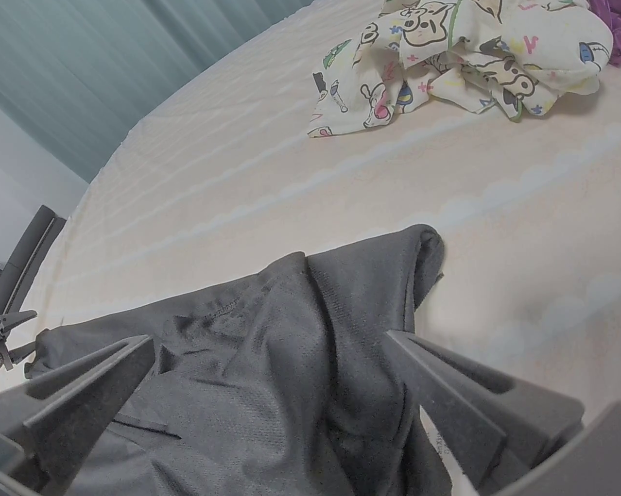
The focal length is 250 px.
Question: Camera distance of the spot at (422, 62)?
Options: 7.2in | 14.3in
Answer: 7.2in

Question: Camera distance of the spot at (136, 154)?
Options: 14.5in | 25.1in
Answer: 25.1in

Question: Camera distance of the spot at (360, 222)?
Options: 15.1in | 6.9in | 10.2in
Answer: 6.9in

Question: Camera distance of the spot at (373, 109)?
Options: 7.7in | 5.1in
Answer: 7.7in

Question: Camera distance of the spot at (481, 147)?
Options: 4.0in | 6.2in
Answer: 6.2in

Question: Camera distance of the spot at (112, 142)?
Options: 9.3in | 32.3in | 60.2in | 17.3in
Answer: 60.2in

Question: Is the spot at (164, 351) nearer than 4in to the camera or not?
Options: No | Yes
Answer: No

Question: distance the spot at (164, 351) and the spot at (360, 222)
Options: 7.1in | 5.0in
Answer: 7.1in

